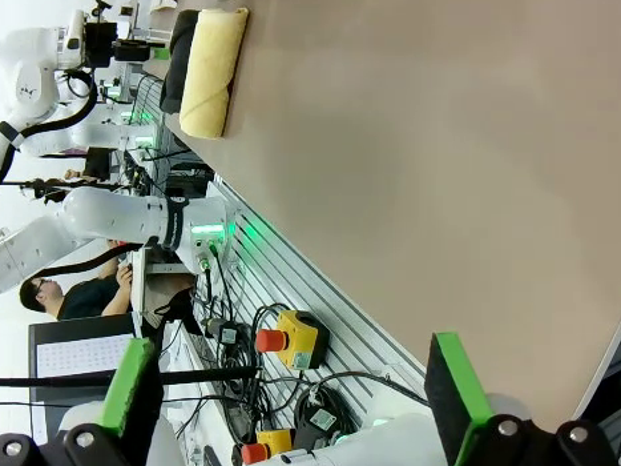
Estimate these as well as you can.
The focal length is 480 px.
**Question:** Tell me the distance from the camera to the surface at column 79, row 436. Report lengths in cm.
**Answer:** The surface at column 79, row 436 sits about 8.9cm away.

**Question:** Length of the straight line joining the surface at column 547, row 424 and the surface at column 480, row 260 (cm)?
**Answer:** They're about 12.1cm apart.

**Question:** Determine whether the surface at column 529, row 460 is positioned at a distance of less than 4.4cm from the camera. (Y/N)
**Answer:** N

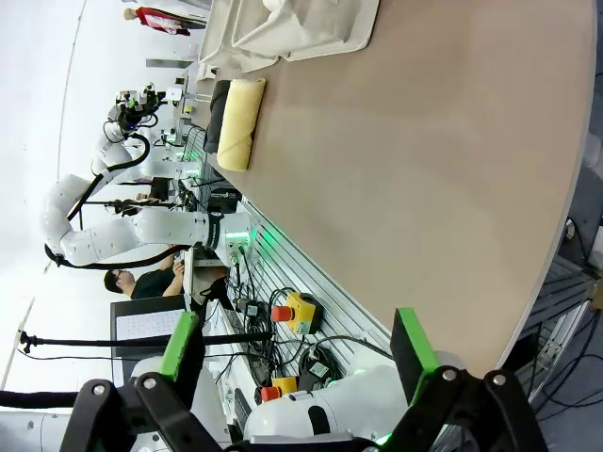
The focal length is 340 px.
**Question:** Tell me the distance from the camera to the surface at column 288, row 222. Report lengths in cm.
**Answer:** The surface at column 288, row 222 sits about 59.4cm away.

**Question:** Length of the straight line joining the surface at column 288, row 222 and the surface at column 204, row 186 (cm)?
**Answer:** They're about 172.8cm apart.

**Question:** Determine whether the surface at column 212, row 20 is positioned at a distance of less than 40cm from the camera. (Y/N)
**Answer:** N

